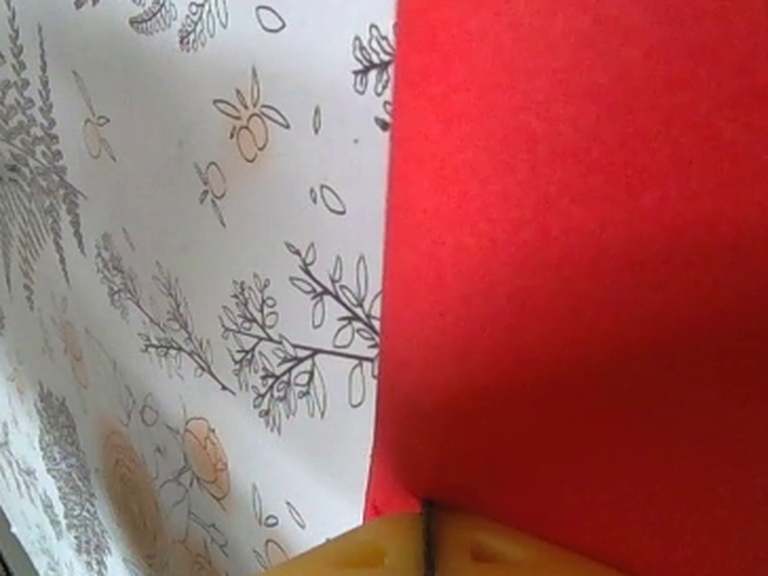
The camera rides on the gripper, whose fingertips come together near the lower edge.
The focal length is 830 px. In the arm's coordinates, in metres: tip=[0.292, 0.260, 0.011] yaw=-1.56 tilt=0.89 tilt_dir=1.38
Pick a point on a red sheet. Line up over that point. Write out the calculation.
Red sheet: pixel (646, 292)
Going straight down, the gripper lands at: (454, 540)
Gap right in the image ≈ 0.026 m
Gap up in the image ≈ 0.039 m
Image right, in the arm's axes = (cos(yaw), sin(yaw)) = (cos(-1.56), sin(-1.56)) = (0.011, -1.000)
Image up, in the arm's axes = (-sin(yaw), cos(yaw)) = (1.000, 0.011)
Move = gap right × image right + gap up × image up = 0.026 × (0.011, -1.000) + 0.039 × (1.000, 0.011) = (0.039, -0.026) m
Goal = tip + move = (0.292, 0.260) + (0.039, -0.026) = (0.331, 0.234) m
Distance to move = √(0.039² + (-0.026)²) = 0.047 m
Lined up before the move (within 0.02 m)? 0.047 ≥ 0.02, so no
